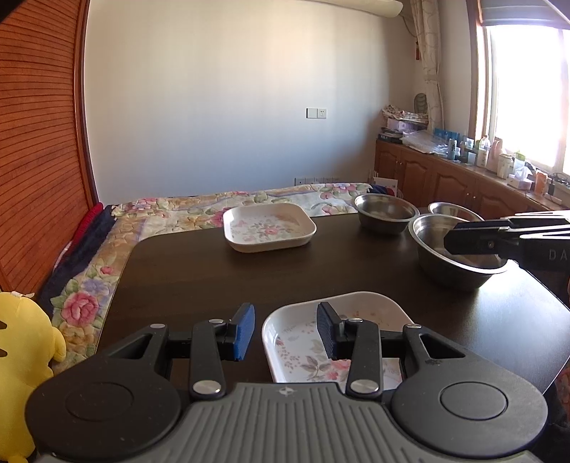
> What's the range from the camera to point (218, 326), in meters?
Roughly 0.095 m from the viewpoint.
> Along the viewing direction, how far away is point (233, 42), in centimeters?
159.2 cm, roughly.
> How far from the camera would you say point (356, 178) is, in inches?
Around 89.7 in.
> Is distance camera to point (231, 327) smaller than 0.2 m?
yep
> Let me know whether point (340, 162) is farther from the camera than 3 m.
nope
